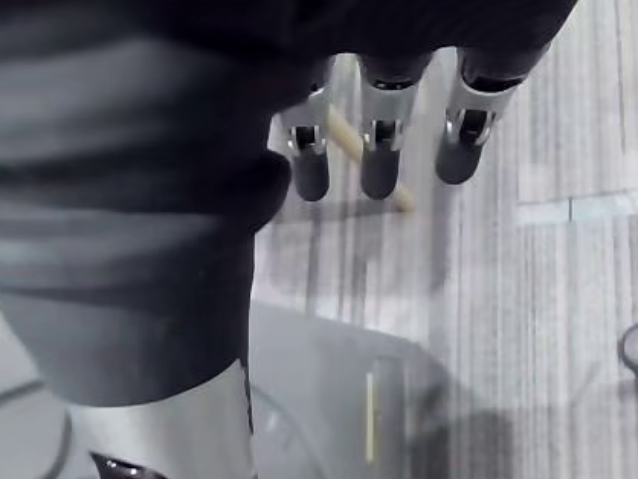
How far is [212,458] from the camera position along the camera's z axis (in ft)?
0.225

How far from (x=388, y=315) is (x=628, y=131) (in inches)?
14.89

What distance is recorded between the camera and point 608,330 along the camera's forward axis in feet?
1.707

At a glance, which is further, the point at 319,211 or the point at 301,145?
the point at 319,211

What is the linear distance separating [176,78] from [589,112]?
686 millimetres

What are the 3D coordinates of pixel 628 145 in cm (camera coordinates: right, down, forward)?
(37.9, -11.4, 57.5)

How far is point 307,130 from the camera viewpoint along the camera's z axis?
16.1 centimetres

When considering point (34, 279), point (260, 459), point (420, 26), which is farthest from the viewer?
point (260, 459)

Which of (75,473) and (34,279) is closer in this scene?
(34,279)

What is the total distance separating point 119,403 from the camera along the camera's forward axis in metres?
0.063

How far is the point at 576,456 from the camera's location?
0.493 m

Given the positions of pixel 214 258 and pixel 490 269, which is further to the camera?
pixel 490 269

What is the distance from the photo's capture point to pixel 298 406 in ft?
1.166

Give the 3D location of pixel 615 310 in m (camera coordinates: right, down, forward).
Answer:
(0.347, 0.083, 0.523)

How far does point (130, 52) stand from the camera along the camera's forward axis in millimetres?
46

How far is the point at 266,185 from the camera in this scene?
63 mm

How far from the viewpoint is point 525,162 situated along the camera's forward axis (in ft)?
2.070

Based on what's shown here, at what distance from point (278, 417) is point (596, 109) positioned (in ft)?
1.837

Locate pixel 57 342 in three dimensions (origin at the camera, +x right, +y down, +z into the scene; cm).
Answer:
(-3.4, 1.3, 6.0)

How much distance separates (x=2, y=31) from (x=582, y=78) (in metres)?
0.720

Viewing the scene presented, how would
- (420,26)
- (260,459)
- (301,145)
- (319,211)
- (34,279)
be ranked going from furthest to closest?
1. (319,211)
2. (260,459)
3. (301,145)
4. (420,26)
5. (34,279)

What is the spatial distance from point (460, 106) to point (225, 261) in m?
0.110
